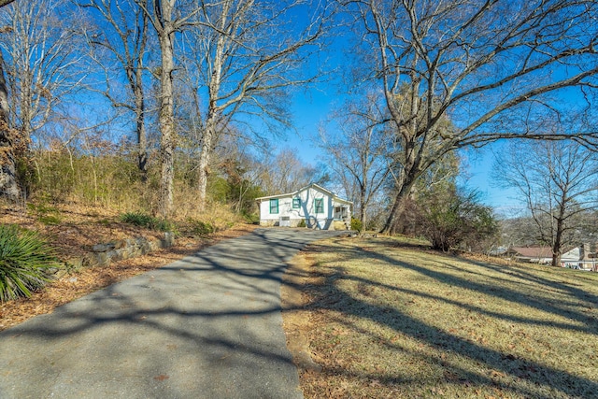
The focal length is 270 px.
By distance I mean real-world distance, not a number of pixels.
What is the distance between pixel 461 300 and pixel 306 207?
2183 centimetres

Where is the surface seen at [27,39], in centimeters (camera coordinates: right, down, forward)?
(-1411, -831, 1386)

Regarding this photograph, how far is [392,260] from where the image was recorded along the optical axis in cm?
633

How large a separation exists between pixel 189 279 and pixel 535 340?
4813 mm

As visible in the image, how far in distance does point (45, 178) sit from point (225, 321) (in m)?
7.92

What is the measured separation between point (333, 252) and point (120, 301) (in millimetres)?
5183

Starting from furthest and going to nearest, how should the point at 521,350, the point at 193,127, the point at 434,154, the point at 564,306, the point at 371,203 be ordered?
the point at 371,203 > the point at 193,127 > the point at 434,154 > the point at 564,306 > the point at 521,350

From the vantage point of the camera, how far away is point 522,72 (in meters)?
8.23

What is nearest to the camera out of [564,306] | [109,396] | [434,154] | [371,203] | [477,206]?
[109,396]

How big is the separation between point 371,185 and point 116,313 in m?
21.8

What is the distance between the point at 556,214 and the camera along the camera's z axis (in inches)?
604

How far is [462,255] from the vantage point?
7715mm

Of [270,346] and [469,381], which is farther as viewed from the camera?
[270,346]

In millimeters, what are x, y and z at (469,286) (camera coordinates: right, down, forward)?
(2833, 1444, 4430)

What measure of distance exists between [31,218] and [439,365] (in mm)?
7592

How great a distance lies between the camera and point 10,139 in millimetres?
5688

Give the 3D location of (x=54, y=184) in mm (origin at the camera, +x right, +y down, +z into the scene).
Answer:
(-7103, -435, 7750)

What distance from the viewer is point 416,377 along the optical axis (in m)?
2.12

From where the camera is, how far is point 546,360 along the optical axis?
229cm

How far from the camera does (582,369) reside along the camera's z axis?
215 centimetres

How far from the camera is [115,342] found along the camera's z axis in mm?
2629

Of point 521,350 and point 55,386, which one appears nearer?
point 55,386

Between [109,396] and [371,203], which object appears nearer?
[109,396]
